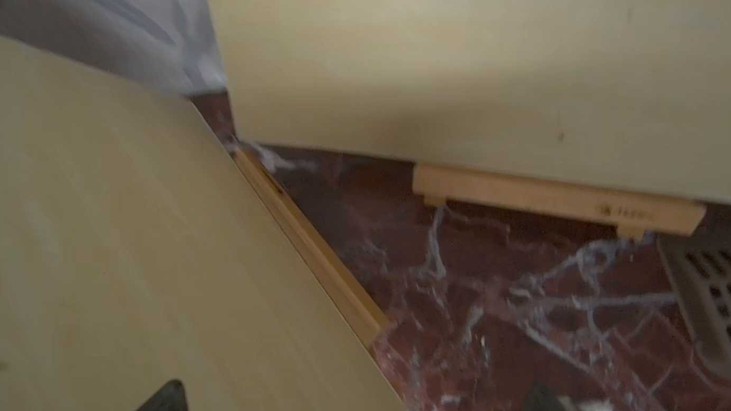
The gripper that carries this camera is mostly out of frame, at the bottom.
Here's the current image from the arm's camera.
Relative to my fingers, the small wooden easel @ <637, 213> is on my right.
Centering the claw on the board @ <613, 30> means moving it 151 mm right and 74 mm up.
The remaining forward travel before the fingers are even with the small wooden easel @ <637, 213> is 160 mm.
